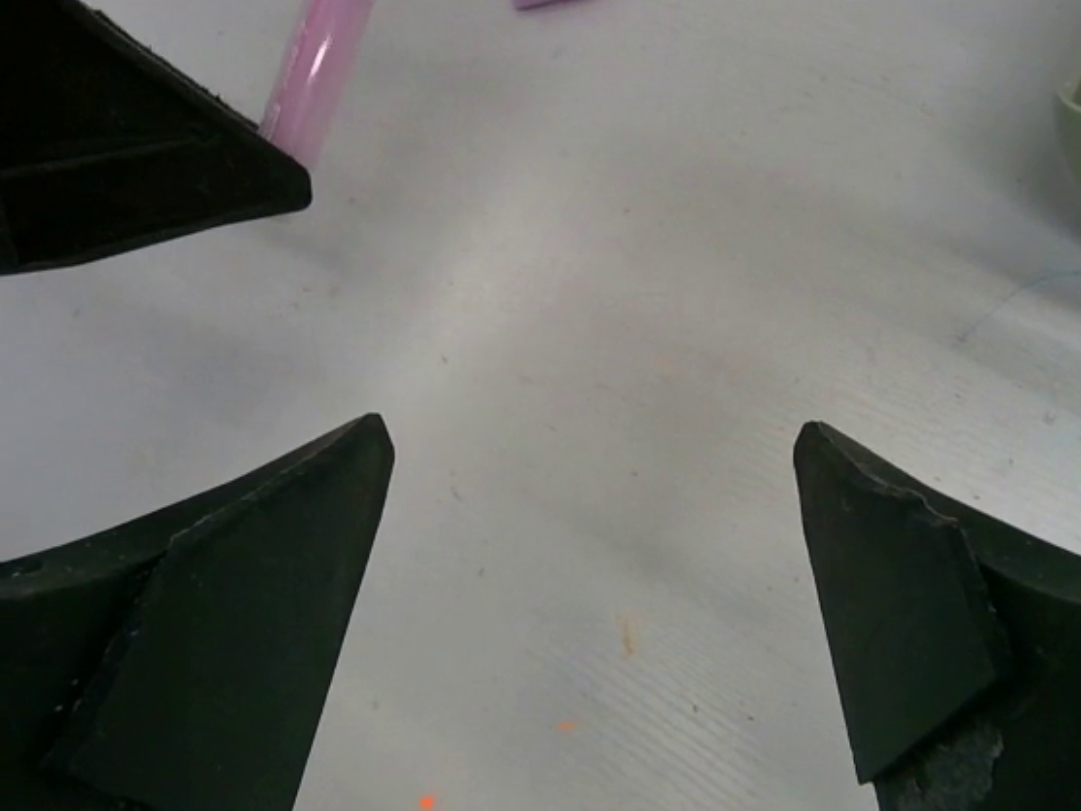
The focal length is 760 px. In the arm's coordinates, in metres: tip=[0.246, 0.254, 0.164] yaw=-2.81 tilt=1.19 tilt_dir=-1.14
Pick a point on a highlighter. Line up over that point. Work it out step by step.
Highlighter: at (319, 24)
Where the gripper would land: (695, 511)
Gap right in the image ~ -0.088 m
Gap up in the image ~ 0.125 m
Image right, in the arm's axes = (cos(yaw), sin(yaw)) = (cos(-2.81), sin(-2.81)) = (-0.946, -0.326)
Image up, in the arm's axes = (-sin(yaw), cos(yaw)) = (0.326, -0.946)
Move = gap right * image right + gap up * image up = -0.088 * (-0.946, -0.326) + 0.125 * (0.326, -0.946) = (0.124, -0.090) m
Goal = tip + move = (0.246, 0.254) + (0.124, -0.090) = (0.370, 0.164) m
Length of the move = sqrt(0.124**2 + (-0.090)**2) = 0.153 m
Lined up before moving (within 0.02 m)? 0.153 >= 0.02, so no
